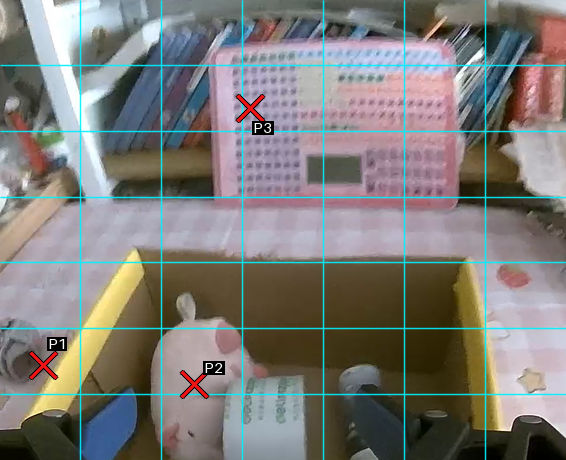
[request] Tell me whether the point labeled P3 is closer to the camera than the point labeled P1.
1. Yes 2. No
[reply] 2.
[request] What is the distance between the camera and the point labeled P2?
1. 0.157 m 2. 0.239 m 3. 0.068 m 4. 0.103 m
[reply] 2.
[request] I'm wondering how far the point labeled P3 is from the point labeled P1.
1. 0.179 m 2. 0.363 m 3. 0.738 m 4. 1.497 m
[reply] 2.
